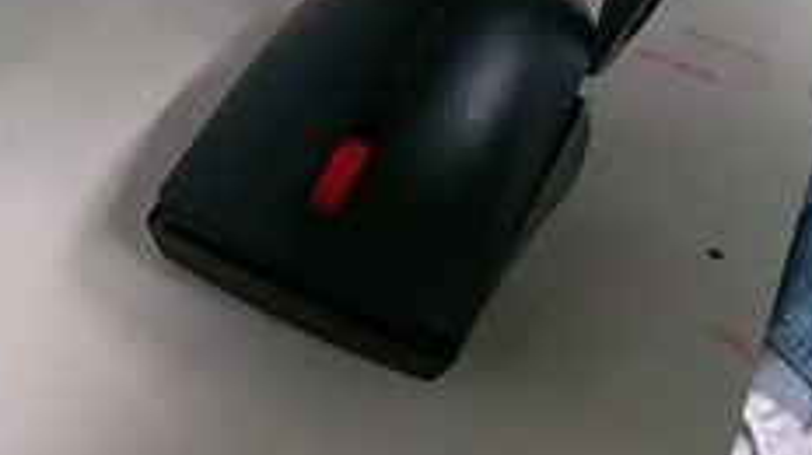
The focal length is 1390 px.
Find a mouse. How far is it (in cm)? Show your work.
Pixel: (400, 134)
Opposite edges: (263, 47), (533, 228)
Apparent size = √((533 - 263)² + (228 - 47)²) = 325 px
Physical size ≈ 6.1 cm
Distance = focal length × physical size / apparent size = 1390 × 6.1 / 325 = 26.1 cm
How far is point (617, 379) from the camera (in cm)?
24.0
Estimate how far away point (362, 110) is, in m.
0.245
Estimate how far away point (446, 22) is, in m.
0.260
